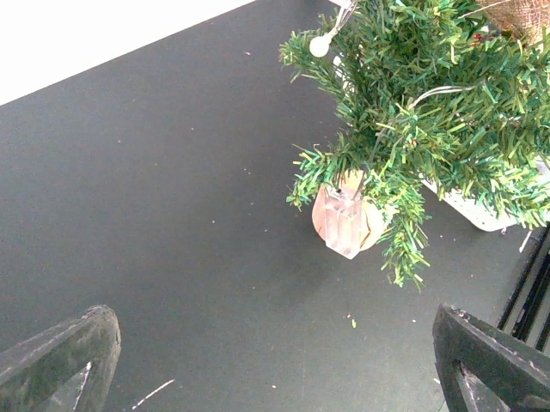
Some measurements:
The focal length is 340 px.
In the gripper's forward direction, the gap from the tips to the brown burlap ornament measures 12 cm.
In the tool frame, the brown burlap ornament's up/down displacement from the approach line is 9 cm up.
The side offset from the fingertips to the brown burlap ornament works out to 12 cm to the right.
